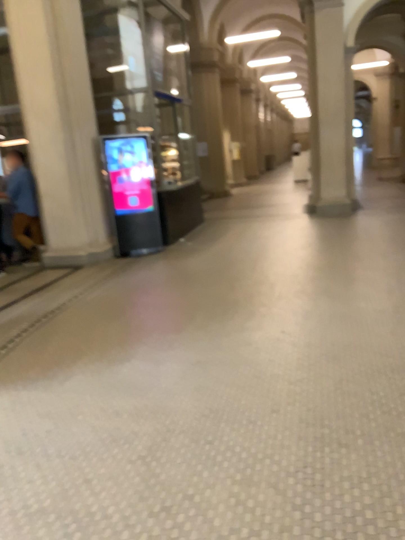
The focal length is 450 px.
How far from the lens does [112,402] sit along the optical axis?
2.82 m

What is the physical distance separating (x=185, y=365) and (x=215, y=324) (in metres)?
0.76

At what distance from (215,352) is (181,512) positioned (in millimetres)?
1580

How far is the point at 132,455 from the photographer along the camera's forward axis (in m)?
2.30

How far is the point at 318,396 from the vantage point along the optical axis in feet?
8.76

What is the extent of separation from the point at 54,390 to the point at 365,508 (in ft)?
6.76

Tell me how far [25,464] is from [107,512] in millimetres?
631

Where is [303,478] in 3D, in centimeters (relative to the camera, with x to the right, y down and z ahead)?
(45, 94, 202)

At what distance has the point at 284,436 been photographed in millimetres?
2330

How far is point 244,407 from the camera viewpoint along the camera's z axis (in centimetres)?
263

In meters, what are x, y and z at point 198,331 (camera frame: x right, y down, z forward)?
(-0.04, 0.53, 3.85)

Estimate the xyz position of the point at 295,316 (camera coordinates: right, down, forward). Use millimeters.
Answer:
(802, 418, 3953)

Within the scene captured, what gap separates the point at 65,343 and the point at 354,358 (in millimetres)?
2327

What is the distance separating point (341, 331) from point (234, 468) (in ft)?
5.81

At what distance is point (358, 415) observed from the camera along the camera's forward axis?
245 cm

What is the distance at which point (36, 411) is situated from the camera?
2812mm

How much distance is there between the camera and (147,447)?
2.35 metres

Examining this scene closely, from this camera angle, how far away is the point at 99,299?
4977 millimetres
